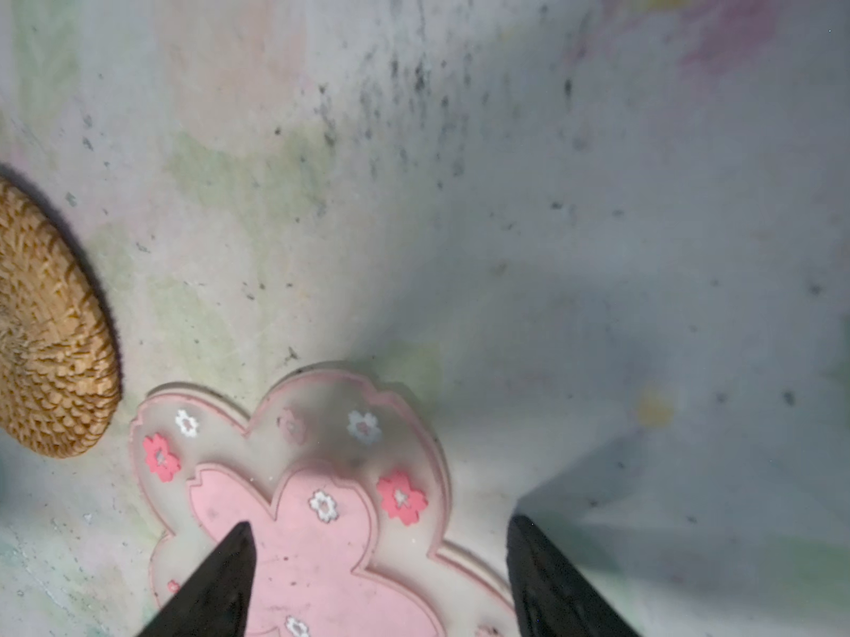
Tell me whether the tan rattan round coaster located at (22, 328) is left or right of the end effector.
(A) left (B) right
A
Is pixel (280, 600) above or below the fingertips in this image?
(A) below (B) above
A
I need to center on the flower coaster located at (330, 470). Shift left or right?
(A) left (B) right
A
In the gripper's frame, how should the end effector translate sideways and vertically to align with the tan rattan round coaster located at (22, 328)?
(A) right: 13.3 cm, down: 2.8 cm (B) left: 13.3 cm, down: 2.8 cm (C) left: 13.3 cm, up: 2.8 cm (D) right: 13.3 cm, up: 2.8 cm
C
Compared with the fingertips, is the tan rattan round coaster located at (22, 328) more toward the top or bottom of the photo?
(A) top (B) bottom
A
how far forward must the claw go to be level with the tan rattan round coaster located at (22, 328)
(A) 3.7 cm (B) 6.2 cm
B
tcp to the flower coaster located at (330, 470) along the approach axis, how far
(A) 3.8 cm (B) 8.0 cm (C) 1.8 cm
C
